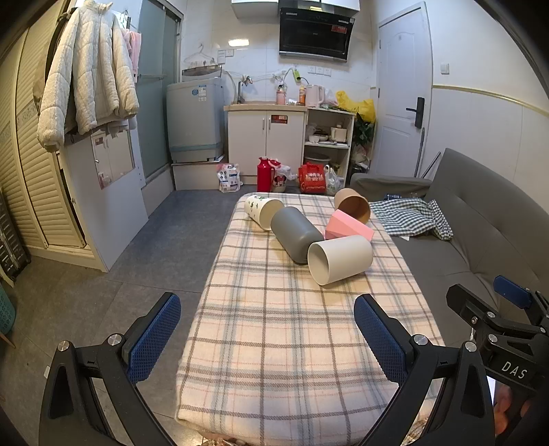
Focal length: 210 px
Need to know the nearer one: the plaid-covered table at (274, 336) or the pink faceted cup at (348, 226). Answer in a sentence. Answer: The plaid-covered table is nearer.
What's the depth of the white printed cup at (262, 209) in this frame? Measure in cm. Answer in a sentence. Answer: I'd say 44.3cm.
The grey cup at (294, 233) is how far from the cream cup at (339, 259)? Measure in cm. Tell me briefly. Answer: Close to 9.4cm.
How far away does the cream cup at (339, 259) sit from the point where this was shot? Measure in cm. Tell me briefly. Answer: Looks like 31.2cm.
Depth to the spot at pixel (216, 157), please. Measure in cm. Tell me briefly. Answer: Estimated at 185.9cm.
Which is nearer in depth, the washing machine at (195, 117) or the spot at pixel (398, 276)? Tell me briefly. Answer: Going with the spot at pixel (398, 276).
